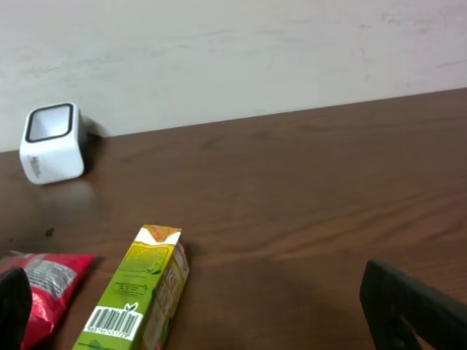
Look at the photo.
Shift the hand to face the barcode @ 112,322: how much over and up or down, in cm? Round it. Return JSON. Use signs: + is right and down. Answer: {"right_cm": -5, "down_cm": 11}
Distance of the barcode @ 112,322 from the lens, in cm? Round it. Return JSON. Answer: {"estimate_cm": 22}
